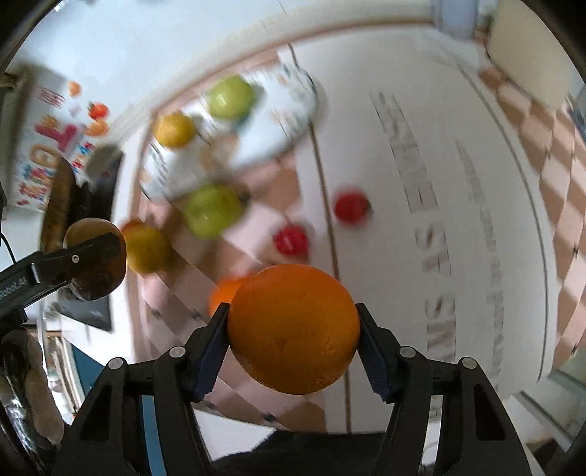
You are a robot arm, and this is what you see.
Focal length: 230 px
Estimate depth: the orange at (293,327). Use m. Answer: 0.083 m
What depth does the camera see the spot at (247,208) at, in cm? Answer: 23.5 cm
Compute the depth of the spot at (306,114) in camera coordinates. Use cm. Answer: 20.1 cm
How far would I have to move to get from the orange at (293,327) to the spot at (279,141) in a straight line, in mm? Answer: 196 mm
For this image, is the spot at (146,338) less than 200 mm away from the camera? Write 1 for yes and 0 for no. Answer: 0
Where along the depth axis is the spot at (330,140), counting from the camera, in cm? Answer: 21.2 cm
